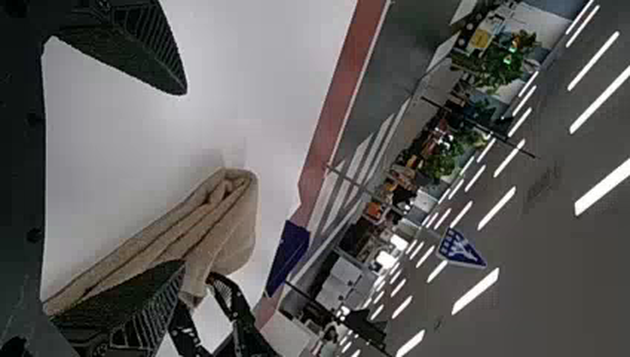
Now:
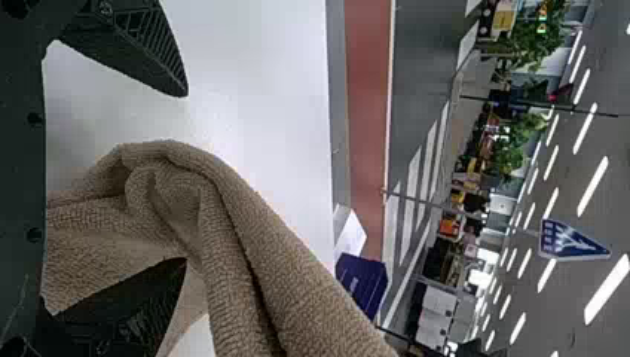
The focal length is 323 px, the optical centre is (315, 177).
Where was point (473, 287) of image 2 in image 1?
[377, 266]
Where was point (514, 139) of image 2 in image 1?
[454, 148]
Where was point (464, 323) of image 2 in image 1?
[360, 294]
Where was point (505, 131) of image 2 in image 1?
[449, 139]
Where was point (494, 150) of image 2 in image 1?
[433, 153]
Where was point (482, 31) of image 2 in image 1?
[460, 43]
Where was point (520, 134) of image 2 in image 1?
[460, 145]
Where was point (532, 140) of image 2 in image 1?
[467, 154]
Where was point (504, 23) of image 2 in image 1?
[480, 41]
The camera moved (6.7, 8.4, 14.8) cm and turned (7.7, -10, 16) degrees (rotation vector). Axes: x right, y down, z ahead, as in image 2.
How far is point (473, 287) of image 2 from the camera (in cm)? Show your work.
Same point in image 1: (377, 266)
Lens distortion: small
With the camera's turn undone = (377, 266) rotated by (-7.7, 10, -16) degrees = (473, 290)
Disparity in y = 290 - 287 = 3 px, too small to triangulate
Depth by eye ≈ 822.1 cm
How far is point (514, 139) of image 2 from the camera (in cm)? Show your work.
Same point in image 1: (454, 148)
Lens distortion: small
With the camera's turn undone = (454, 148) rotated by (-7.7, 10, -16) degrees = (515, 142)
Disparity in y = 142 - 139 = 3 px, too small to triangulate
Depth by eye ≈ 944.4 cm
